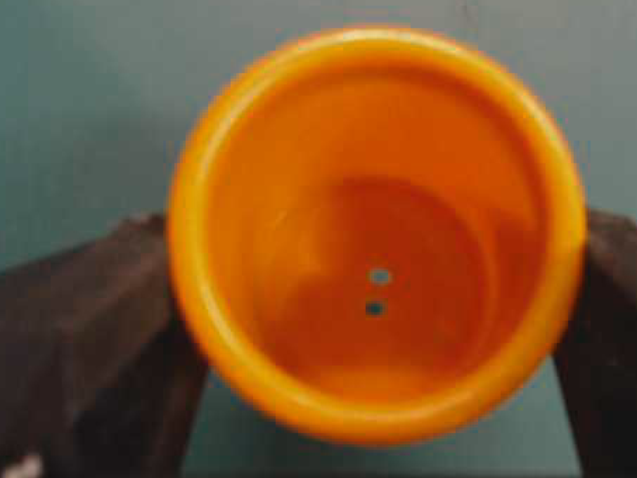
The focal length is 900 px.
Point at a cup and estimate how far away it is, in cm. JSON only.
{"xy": [377, 229], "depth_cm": 16.3}
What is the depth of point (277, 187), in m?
0.151
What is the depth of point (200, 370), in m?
0.134
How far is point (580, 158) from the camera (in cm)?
19.3
